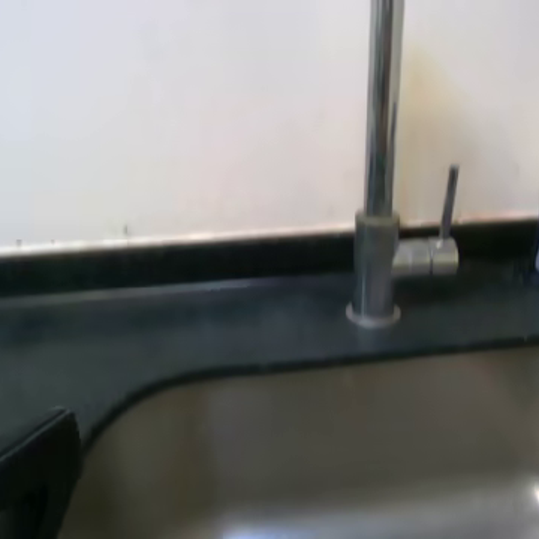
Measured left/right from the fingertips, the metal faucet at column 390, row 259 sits 5.8 cm to the right.
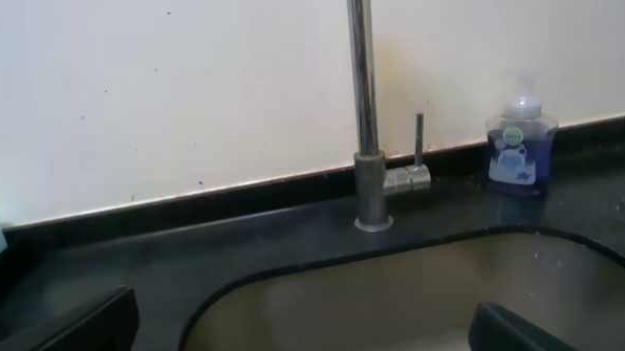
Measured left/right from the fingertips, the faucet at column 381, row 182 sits 9.0 cm to the right.
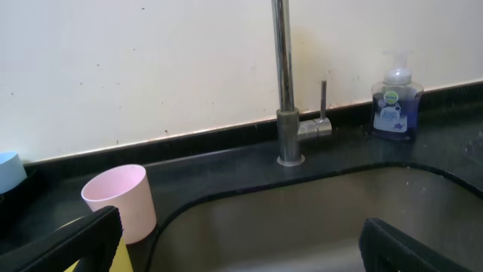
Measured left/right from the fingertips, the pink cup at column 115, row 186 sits 17.7 cm to the left.
